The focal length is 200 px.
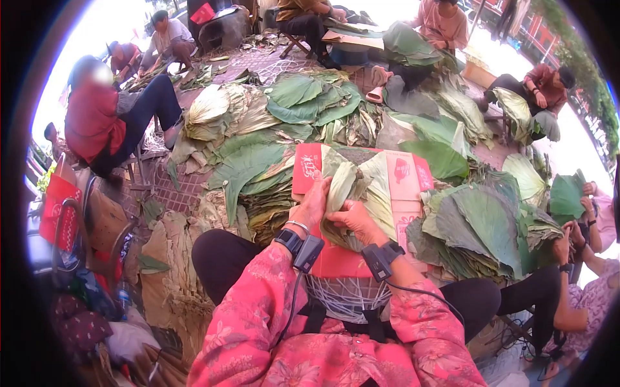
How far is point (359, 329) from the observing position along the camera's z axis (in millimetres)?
342

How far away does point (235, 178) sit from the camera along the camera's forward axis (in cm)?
73.1

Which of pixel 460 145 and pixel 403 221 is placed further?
pixel 460 145

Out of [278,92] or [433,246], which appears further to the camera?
[278,92]

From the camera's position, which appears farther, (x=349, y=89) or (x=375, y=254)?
(x=349, y=89)

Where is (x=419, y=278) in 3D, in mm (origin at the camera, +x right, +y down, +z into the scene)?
(170, 148, 323)

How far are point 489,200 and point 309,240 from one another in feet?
1.986

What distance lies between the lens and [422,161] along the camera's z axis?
65.1 centimetres

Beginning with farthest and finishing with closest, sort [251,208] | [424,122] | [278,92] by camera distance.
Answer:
[278,92] > [424,122] > [251,208]

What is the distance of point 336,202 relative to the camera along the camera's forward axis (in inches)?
17.87

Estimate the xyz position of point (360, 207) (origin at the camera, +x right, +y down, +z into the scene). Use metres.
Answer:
(0.071, 0.017, 0.432)

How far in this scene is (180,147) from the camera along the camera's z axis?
34.47 inches

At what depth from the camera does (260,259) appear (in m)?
0.321

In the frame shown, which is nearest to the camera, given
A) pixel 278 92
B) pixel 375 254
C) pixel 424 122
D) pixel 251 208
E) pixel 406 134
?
pixel 375 254

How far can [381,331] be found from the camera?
33.1 centimetres

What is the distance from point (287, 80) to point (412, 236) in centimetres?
111.8

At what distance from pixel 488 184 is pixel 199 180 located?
1.460 m

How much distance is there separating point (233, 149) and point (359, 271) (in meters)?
0.765

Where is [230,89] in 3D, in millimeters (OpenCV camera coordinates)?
(-543, -615, 882)

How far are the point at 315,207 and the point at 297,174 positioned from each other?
175mm

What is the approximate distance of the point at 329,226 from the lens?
493mm

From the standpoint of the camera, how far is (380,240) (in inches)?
14.81

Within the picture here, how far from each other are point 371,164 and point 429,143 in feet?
1.127
